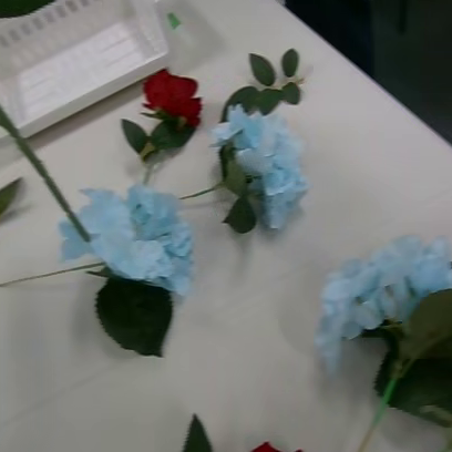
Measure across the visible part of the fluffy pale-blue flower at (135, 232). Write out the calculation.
Actual span: about 13.3 cm
Endpoints: (79, 215), (191, 249)
Span in pixels = sqrt((191 - 79)^2 + (249 - 215)^2) = 117 px
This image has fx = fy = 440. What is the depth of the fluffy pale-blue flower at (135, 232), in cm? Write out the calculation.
Distance = focal length * actual span / span in pixels = 440 * 13.3 / 117 = 50.0 cm
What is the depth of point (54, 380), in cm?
49.3
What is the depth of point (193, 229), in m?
0.559
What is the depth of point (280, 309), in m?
0.469
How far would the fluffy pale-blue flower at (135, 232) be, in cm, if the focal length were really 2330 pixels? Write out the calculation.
Distance = focal length * actual span / span in pixels = 2330 * 13.3 / 117 = 264.9 cm
